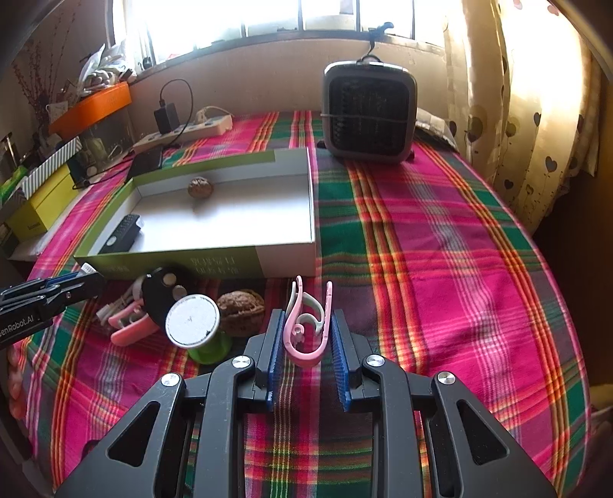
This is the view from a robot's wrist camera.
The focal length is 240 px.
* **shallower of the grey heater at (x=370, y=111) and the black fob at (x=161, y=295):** the black fob
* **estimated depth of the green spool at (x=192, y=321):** 117 millimetres
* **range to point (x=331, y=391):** 117 millimetres
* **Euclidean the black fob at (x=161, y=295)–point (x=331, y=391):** 124 millimetres
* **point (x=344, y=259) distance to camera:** 179 millimetres
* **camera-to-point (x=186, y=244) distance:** 200 millimetres
